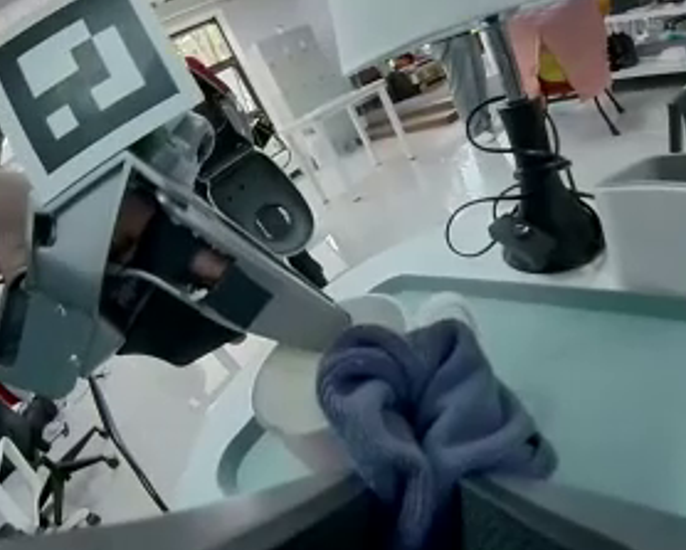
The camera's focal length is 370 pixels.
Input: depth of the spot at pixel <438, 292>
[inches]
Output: 12.8 inches
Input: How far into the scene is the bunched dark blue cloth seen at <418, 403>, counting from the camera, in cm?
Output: 10.6 centimetres
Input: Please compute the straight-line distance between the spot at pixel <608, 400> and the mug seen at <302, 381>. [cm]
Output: 16.4 centimetres
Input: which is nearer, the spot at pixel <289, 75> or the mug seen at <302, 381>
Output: the mug seen at <302, 381>
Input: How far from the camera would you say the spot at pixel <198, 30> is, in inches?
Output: 156.3 inches
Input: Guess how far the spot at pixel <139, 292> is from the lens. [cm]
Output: 15.3 centimetres
